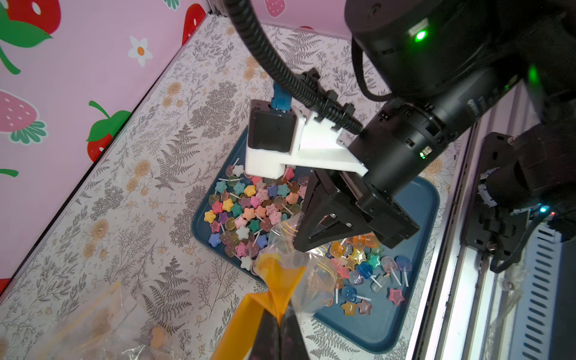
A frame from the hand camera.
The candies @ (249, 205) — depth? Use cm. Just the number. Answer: 37.3
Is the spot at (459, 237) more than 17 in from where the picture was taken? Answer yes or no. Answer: no
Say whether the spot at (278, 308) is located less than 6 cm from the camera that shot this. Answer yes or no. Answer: no
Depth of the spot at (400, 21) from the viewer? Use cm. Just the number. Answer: 9.8
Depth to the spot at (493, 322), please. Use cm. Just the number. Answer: 27.5
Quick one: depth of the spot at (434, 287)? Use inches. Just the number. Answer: 12.0
